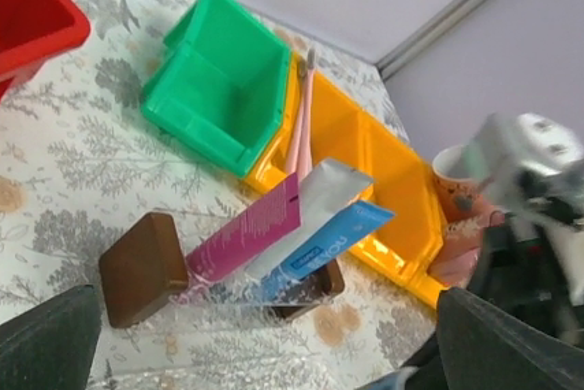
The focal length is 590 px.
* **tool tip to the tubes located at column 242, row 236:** 251 mm
